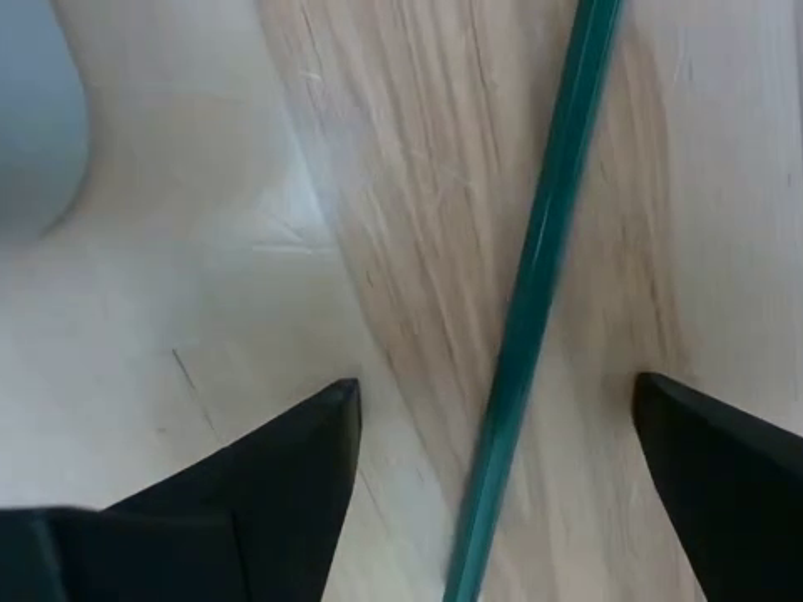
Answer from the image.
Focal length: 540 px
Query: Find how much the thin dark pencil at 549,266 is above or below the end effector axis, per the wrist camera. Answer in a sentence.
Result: In the gripper's frame, the thin dark pencil at 549,266 sits relative to its pointing line, up or down, at 2.8cm up.
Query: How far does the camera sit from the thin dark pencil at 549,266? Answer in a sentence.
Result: The thin dark pencil at 549,266 is at a depth of 9.9cm.
